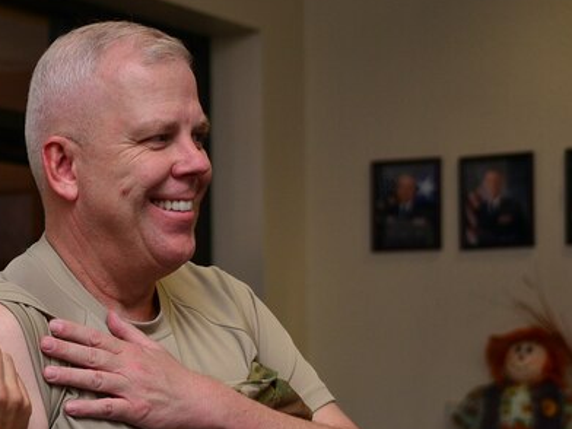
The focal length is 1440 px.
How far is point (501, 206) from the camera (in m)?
4.93
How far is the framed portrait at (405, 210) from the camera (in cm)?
509.4
